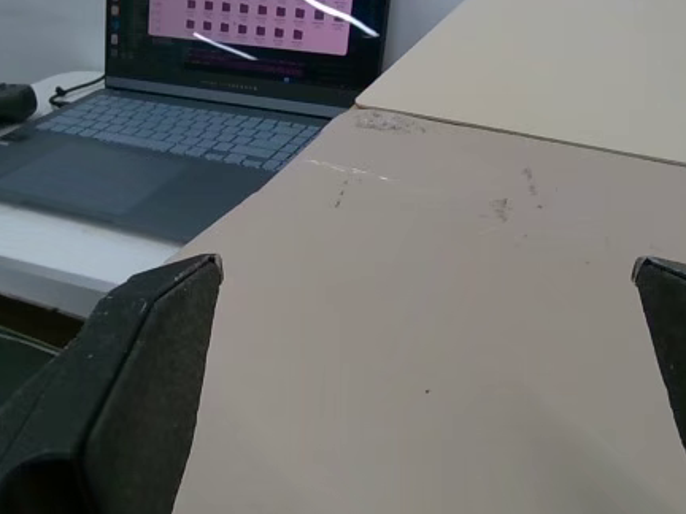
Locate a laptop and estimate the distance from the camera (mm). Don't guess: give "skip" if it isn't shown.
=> 208,62, 651 millimeters
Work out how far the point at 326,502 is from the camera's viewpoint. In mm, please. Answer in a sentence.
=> Relative to the camera, the point at 326,502 sits at a depth of 121 millimeters.
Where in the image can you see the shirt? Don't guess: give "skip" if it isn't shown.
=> skip
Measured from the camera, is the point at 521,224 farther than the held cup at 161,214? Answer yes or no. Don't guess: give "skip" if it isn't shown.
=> skip
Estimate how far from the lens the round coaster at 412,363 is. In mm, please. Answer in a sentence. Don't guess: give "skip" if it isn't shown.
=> skip
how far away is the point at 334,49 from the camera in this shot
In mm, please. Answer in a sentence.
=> The point at 334,49 has a depth from the camera of 608 millimeters.
